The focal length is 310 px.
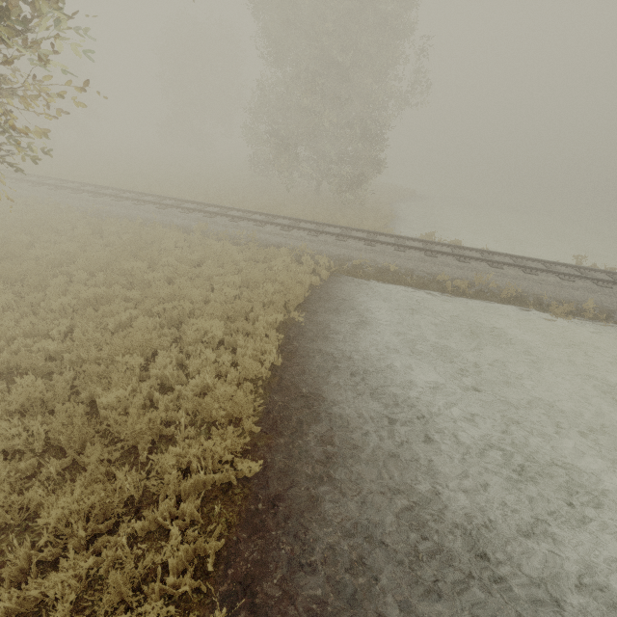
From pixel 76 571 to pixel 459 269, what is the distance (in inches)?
562

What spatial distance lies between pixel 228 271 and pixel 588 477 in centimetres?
1084

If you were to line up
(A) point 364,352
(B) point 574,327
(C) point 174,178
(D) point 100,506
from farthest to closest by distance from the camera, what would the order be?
(C) point 174,178
(B) point 574,327
(A) point 364,352
(D) point 100,506

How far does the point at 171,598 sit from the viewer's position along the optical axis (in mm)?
3676

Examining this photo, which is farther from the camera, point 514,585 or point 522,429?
point 522,429

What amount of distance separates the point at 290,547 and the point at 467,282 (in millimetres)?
11125

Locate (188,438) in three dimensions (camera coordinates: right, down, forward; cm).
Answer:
(-216, 233, 555)

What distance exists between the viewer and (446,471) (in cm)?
564

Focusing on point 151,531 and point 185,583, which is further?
point 151,531

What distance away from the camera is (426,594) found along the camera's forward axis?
404cm

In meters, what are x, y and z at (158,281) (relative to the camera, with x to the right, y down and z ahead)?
(-4.92, -0.87, 10.13)

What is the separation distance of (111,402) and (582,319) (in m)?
15.3

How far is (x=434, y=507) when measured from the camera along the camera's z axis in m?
5.04

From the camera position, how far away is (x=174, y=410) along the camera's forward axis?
6043 millimetres

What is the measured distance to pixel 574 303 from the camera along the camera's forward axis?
39.3ft

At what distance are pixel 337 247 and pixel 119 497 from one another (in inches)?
475

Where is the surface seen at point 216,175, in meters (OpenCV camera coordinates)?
(-8.92, -12.84, 29.89)

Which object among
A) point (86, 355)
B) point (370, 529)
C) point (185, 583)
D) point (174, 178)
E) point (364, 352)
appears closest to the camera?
point (185, 583)

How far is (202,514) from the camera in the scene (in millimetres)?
4492

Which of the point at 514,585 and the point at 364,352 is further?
the point at 364,352

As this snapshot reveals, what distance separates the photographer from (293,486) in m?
5.02

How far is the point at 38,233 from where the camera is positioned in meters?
12.1
